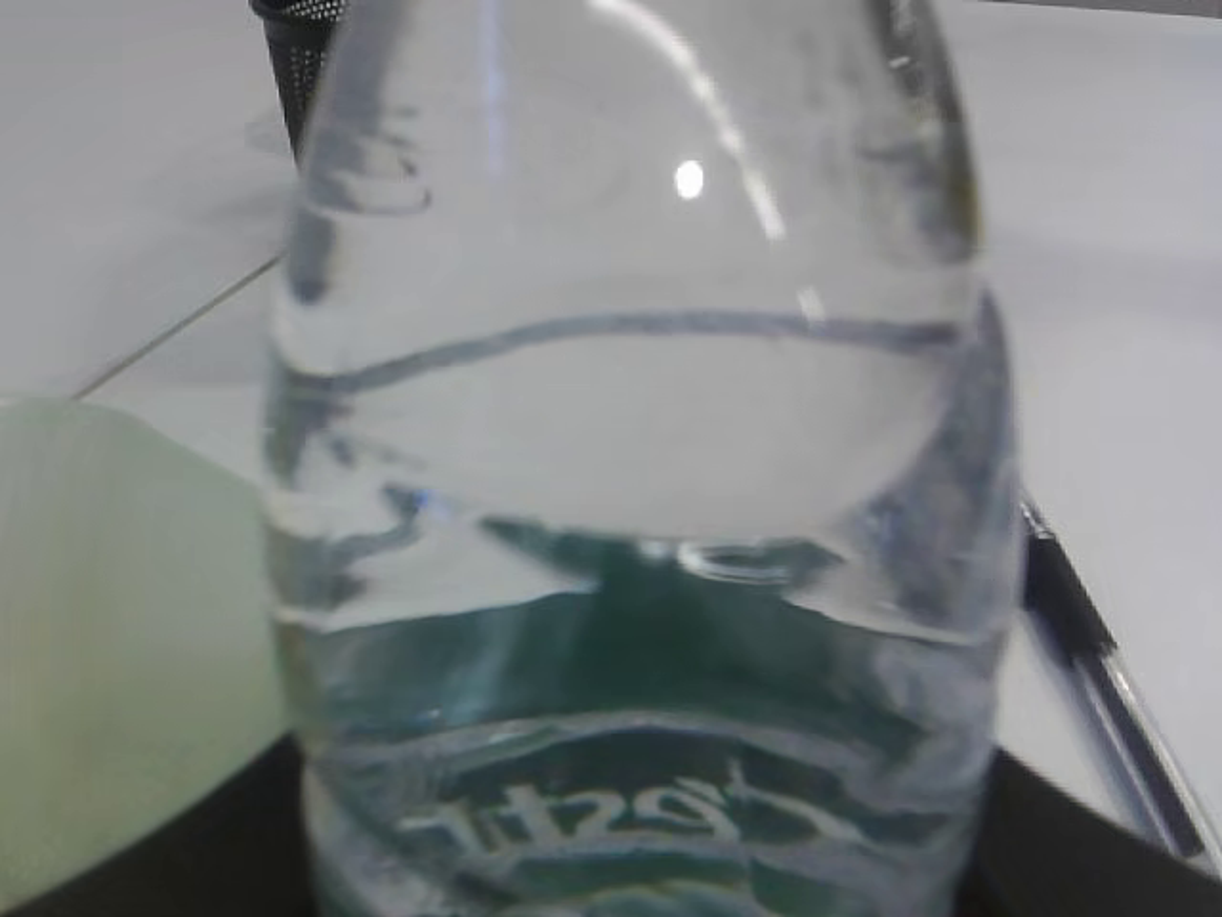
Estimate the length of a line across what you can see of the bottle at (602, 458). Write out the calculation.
Physical size ≈ 19.7 cm
Edge pixels: (268, 458), (1012, 458)
Apparent size = 1012 - 268 = 744 px
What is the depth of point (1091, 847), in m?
0.069
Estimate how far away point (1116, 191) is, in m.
0.387
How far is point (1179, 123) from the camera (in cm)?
44.6
